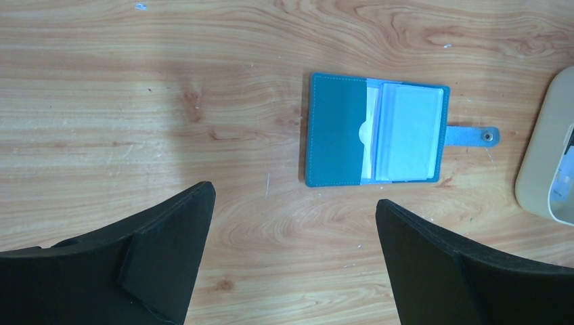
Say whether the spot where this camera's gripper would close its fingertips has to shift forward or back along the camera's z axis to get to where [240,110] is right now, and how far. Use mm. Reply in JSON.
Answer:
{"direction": "forward", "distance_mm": 106}

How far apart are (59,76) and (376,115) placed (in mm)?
265

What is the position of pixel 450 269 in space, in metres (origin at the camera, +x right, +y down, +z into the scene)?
(0.045, 0.030, 0.082)

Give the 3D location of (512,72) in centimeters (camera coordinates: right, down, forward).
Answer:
(25.7, -10.8, 33.6)

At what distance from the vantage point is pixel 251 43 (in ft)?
0.817

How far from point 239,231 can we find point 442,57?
0.274 meters

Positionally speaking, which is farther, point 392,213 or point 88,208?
point 88,208

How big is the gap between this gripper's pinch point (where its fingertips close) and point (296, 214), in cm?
14.0

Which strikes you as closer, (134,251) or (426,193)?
(134,251)

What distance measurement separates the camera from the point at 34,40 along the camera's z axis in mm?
206

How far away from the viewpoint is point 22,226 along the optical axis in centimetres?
22.3

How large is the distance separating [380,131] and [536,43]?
233 millimetres

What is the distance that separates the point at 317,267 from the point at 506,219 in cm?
26.1

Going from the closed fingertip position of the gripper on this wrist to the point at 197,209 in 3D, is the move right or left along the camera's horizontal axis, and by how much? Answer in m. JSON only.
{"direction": "left", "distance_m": 0.048}

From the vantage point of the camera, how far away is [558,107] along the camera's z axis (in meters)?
0.333

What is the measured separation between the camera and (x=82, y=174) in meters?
0.228

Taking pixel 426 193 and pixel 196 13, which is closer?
pixel 196 13

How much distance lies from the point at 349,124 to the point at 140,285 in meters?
0.224

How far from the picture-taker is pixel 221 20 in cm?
23.9

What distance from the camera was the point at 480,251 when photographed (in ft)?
0.270

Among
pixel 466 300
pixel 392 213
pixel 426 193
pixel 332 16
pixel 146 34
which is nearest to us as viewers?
pixel 466 300

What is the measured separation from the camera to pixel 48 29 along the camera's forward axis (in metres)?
0.208

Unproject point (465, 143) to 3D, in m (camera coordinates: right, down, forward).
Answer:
(0.185, -0.024, 0.309)

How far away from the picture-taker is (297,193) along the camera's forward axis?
0.283 metres

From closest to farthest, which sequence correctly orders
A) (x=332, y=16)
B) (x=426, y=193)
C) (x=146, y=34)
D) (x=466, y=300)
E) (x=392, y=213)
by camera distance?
(x=466, y=300) → (x=392, y=213) → (x=146, y=34) → (x=332, y=16) → (x=426, y=193)

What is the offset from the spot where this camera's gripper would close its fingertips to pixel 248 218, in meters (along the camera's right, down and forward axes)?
(-0.040, 0.031, 0.124)

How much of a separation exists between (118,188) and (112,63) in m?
0.098
